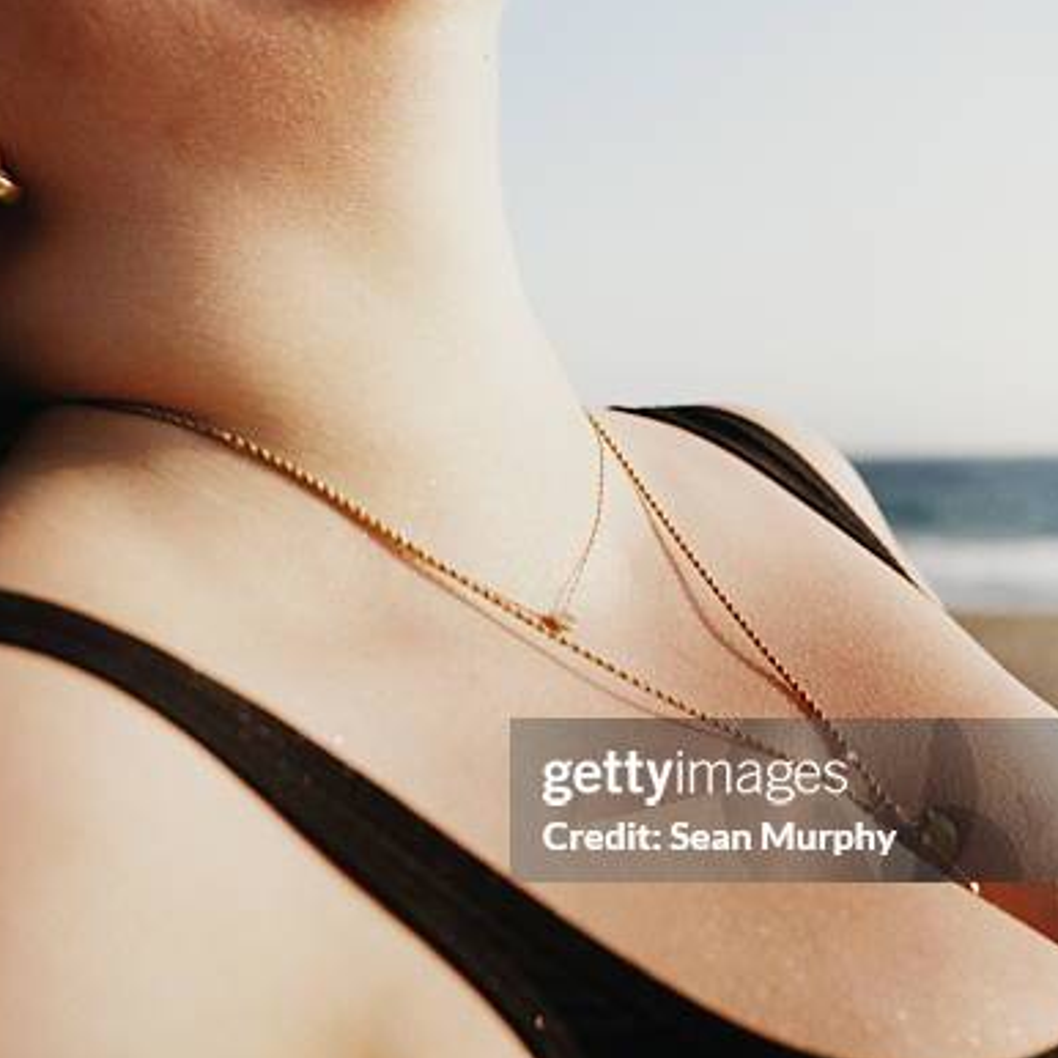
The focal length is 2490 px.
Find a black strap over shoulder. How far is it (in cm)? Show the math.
Position in the image: (774, 467)
Edges: (609, 407), (919, 587)
Size in pixels = √((919 - 609)² + (587 - 407)²) = 358 px
Real size ≈ 10.4 cm
Depth = focal length · real size / size in pixels = 2490 · 10.4 / 358 = 72.3 cm
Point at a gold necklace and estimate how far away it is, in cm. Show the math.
Position in the image: (557, 620)
Edges: (80, 398), (977, 883)
Size in pixels = √((977 - 80)² + (883 - 398)²) = 1020 px
Real size ≈ 23.9 cm
Depth = focal length · real size / size in pixels = 2490 · 23.9 / 1020 = 58.3 cm
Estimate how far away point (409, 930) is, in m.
0.490
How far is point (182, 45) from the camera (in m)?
0.558
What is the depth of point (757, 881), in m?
0.538
